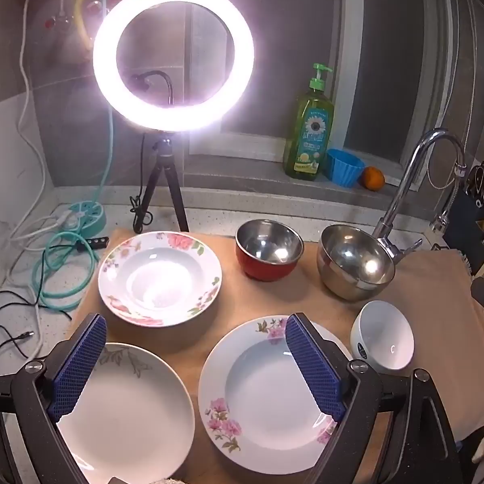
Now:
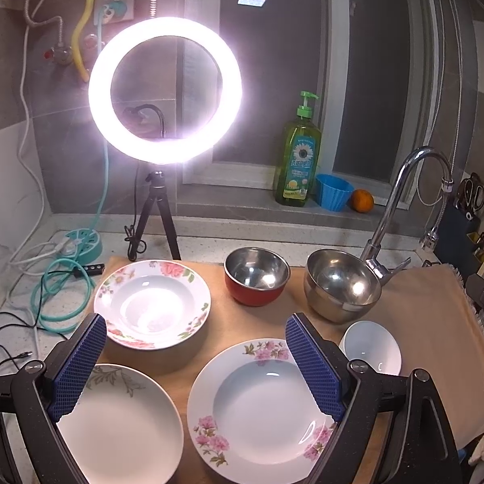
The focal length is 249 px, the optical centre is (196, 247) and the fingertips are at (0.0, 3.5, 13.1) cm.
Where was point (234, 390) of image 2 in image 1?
[247, 370]
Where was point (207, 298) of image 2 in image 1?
[218, 272]
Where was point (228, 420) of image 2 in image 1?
[240, 402]
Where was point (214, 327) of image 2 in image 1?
[226, 302]
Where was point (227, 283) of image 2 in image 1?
[238, 256]
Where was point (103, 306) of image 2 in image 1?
[108, 281]
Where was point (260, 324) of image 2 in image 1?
[273, 300]
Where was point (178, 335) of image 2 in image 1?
[188, 311]
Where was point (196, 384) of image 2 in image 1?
[207, 364]
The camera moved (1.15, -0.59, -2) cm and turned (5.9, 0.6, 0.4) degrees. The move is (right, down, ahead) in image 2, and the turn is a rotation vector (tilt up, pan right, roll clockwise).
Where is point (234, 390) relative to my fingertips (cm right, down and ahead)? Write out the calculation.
Match in image 1: (247, 370)
Lens distortion: too large to triangulate
Depth by eye: about 27.0 cm
Right of the camera: about 4.8 cm
Down from the camera: about 17.9 cm
From the fingertips = (right, down, depth) - fingertips = (4.8, 17.9, 27.0) - (0.0, 3.5, 13.1) = (4.8, 14.4, 13.9) cm
Is that point where the fingertips would close? no
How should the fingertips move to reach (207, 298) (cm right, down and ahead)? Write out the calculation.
Match in image 1: (218, 272)
Lens distortion: small
Without the rotation = (218, 272) rotated by (-5.9, -0.6, -0.4) degrees = (216, 298)
Parallax in x = 216 - 207 = 9 px, too small to triangulate
Depth by eye: about 36.7 cm
Right of the camera: about 1.7 cm
Down from the camera: about 7.8 cm
From the fingertips = (right, down, depth) - fingertips = (1.7, 7.8, 36.7) - (0.0, 3.5, 13.1) = (1.7, 4.3, 23.6) cm
Is that point where the fingertips would close? no
